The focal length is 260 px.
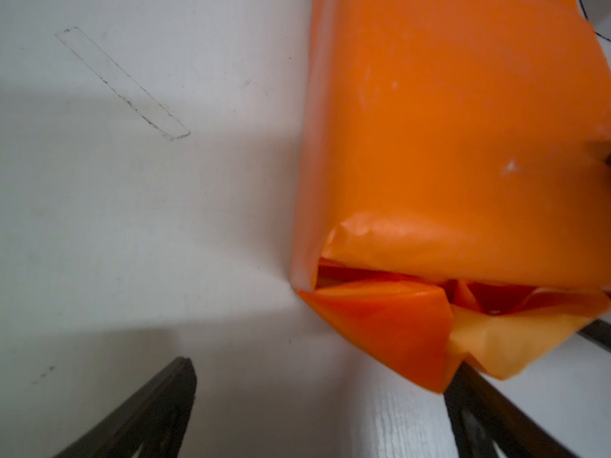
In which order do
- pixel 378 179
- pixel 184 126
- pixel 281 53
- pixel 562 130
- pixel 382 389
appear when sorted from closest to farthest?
1. pixel 378 179
2. pixel 562 130
3. pixel 382 389
4. pixel 184 126
5. pixel 281 53

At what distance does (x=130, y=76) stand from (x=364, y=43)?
0.14 m

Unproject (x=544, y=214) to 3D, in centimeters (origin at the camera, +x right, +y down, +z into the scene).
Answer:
(7.4, -0.4, 7.4)

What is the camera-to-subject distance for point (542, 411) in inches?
5.13

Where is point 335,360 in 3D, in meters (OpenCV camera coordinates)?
(0.015, 0.059, 0.122)

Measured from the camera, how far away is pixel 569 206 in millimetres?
78

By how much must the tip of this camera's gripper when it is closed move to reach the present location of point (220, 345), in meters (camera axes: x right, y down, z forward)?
(-0.043, -0.002, 0.020)

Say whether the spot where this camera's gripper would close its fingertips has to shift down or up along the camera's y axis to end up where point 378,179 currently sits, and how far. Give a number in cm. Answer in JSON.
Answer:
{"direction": "up", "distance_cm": 6.2}

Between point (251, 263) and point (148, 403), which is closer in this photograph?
point (148, 403)

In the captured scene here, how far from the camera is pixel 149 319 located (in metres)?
0.11

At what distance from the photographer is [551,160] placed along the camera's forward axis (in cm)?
8.4

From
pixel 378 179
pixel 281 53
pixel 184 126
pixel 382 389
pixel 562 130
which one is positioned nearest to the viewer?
pixel 378 179

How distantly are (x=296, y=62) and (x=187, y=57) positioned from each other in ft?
0.22

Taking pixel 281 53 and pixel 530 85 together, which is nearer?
pixel 530 85

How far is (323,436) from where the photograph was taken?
11.1 centimetres

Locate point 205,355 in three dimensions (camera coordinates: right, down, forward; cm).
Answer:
(-4.3, 5.1, 11.3)

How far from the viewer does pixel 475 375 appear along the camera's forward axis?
0.259ft

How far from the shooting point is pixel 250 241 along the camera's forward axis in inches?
5.17

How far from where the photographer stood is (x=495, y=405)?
0.07 m

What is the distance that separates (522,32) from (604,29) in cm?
34.1

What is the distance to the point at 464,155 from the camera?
7.5cm

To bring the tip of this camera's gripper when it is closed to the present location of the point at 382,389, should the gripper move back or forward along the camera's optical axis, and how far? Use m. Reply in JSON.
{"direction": "forward", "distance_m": 0.026}

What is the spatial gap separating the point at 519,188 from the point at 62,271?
17.5cm

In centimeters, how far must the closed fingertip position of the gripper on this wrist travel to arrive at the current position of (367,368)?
4.0

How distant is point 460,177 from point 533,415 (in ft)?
0.47

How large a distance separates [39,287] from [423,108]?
0.525 ft

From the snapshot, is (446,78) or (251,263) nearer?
(446,78)
